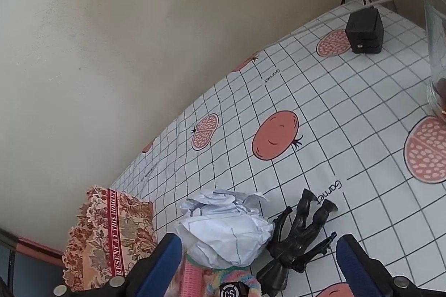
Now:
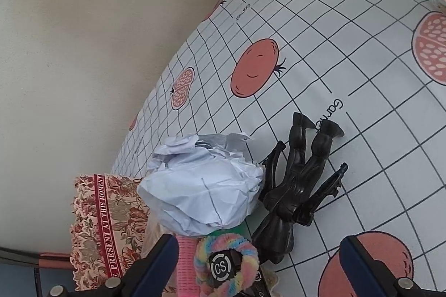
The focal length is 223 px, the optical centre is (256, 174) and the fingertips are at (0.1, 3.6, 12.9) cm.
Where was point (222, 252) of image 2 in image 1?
[232, 283]
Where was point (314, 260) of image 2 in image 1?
out of view
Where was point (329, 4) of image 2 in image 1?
[347, 92]
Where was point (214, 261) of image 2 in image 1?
[225, 289]
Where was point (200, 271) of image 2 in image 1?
[209, 295]
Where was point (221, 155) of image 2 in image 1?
[243, 210]
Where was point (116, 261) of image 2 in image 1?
[122, 273]
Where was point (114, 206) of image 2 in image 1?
[124, 222]
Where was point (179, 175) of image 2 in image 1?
[214, 222]
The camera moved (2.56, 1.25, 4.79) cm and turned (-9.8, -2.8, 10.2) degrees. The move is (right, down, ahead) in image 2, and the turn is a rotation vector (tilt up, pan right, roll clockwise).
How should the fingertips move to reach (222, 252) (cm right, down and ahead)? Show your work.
In image 1: (232, 283)
Lens distortion: significant, but it mostly cancels in the depth
Without the rotation = (232, 283) rotated by (9.8, 2.8, -10.2) degrees = (259, 240)
Disparity in x = 259 - 222 = 37 px
Pixels from centre = 259 - 256 = 3 px
Depth = (focal length × move right - pixels from centre × move ahead) / disparity = (223 × 2.56 - 3 × 4.79) / 37 = (570.88 - 14.37) / 37 = 556.51 / 37 = 15.0 cm
Right of the camera ≈ -2.5 cm
Down from the camera ≈ 5.6 cm
From the fingertips = (right, down, depth) - fingertips = (-2.5, 5.6, 15.0) - (0.1, 3.6, 12.9) = (-2.6, 2.0, 2.1) cm
Between the fingers? no
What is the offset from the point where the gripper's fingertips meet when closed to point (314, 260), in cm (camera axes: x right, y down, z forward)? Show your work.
In image 1: out of view, so can't triangulate
Depth by eye ≈ 14.5 cm
Right of the camera ≈ 4.0 cm
Down from the camera ≈ 6.1 cm
From the fingertips = (right, down, depth) - fingertips = (4.0, 6.1, 14.5) - (0.1, 3.6, 12.9) = (3.9, 2.5, 1.6) cm
Between the fingers? no
